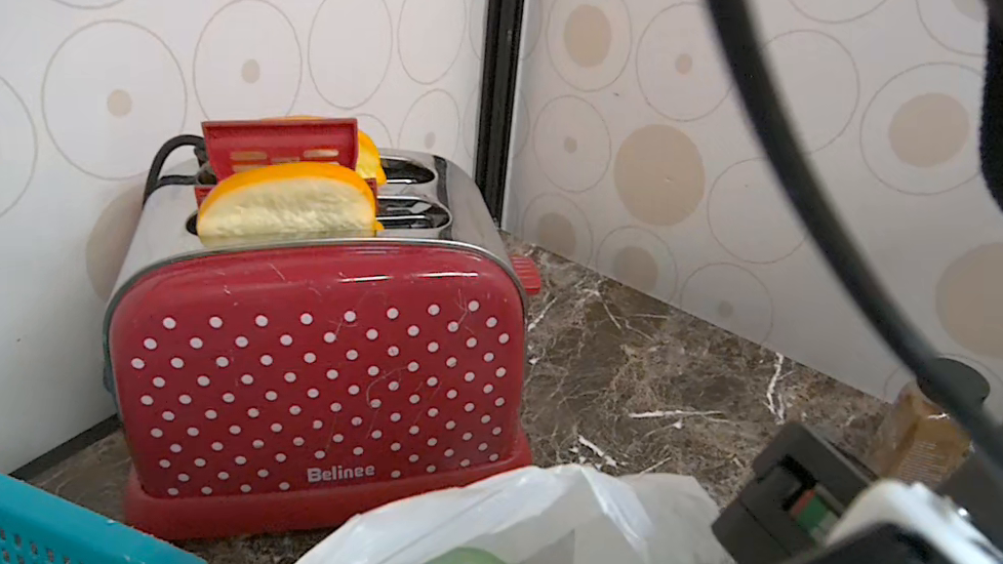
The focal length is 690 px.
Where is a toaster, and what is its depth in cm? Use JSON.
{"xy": [317, 371], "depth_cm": 40.1}
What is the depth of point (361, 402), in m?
0.420
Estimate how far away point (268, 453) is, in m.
0.429
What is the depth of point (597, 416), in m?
0.592
